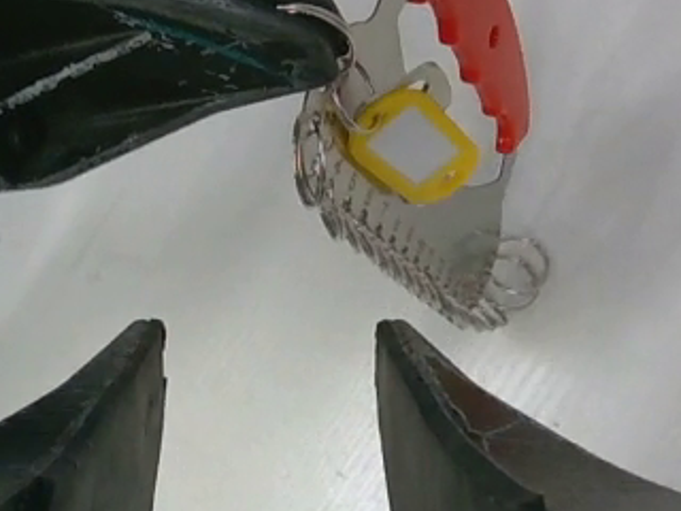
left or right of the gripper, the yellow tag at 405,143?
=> right
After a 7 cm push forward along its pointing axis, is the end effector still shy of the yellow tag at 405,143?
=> nope
